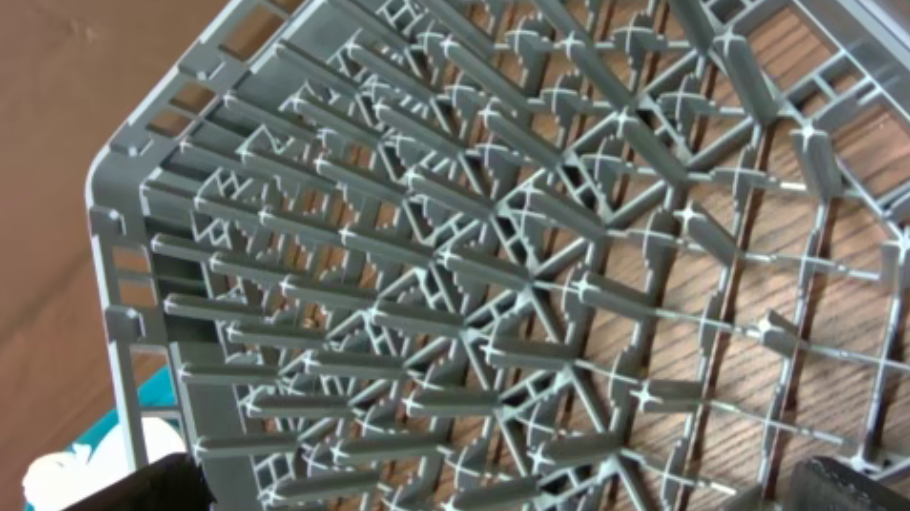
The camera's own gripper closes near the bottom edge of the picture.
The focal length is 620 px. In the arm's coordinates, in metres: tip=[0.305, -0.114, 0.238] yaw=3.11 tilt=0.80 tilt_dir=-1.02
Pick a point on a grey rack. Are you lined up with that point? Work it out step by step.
Grey rack: at (346, 128)
Where the gripper would land if it went straight down: (742, 430)
Gap right in the picture ≈ -0.254 m
Gap up in the picture ≈ 0.205 m
Picture right, in the arm's axes = (cos(yaw), sin(yaw)) = (cos(3.11), sin(3.11)) = (-1.000, 0.032)
Picture up, in the arm's axes = (-sin(yaw), cos(yaw)) = (-0.032, -1.000)
Move = gap right * picture right + gap up * picture up = -0.254 * (-1.000, 0.032) + 0.205 * (-0.032, -1.000) = (0.247, -0.213) m
Target = tip + move = (0.305, -0.114) + (0.247, -0.213) = (0.552, -0.327) m
Length of the move = sqrt(0.247^2 + (-0.213)^2) = 0.326 m
Lined up (within 0.02 m)? 0.326 >= 0.02, so no
